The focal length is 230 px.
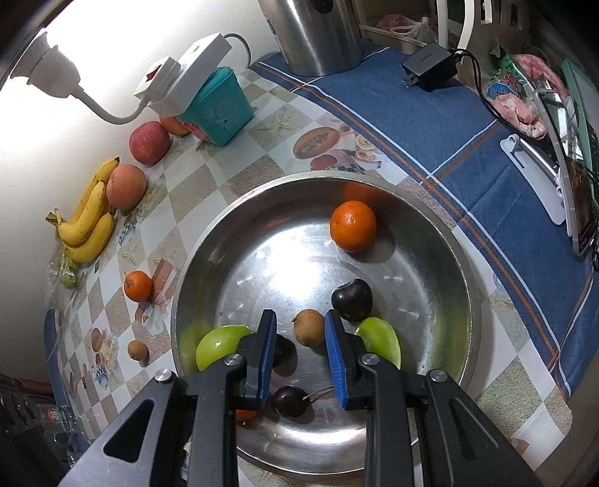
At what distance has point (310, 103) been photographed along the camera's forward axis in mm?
235

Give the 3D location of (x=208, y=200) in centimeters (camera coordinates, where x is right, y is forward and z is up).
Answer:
(-9.9, 23.4, 6.2)

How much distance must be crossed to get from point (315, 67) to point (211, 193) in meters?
0.234

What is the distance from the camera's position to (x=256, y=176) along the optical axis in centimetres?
22.3

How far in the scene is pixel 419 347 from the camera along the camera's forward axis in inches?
5.47

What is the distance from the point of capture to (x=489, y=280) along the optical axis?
0.133m

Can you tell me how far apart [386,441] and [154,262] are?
28.2 cm

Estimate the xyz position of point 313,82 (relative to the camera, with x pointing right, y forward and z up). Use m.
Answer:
(0.021, 0.252, 0.244)

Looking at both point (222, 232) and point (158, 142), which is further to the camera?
point (158, 142)

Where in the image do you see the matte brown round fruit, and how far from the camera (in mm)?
(309, 328), 141 mm

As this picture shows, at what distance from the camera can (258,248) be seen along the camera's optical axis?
19.7 cm

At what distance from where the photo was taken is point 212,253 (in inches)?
7.39

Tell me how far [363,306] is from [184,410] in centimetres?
11.9

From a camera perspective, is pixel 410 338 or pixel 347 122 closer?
pixel 410 338

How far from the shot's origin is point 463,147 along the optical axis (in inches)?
6.60

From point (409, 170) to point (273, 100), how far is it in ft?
0.681

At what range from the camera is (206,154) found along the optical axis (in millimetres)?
264

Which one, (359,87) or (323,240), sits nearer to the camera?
(323,240)
